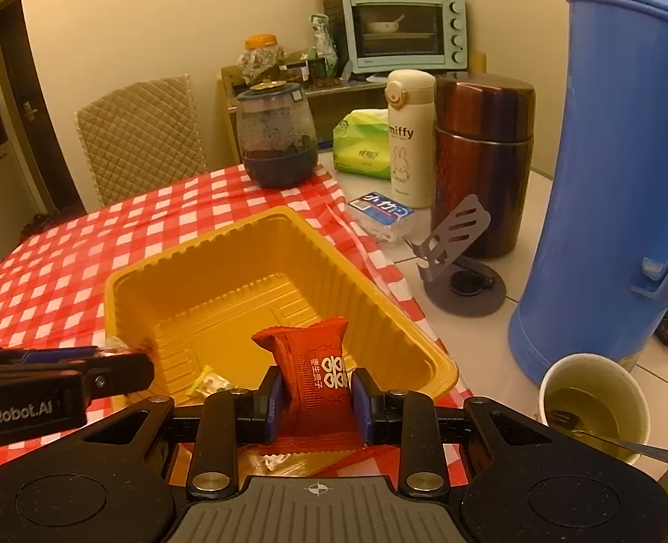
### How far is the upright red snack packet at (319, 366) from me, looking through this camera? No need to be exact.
Around 0.13 m

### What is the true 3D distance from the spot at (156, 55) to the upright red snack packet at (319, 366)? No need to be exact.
Around 1.43 m

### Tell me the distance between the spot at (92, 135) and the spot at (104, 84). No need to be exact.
Around 0.29 m

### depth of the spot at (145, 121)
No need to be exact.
Around 1.03 m

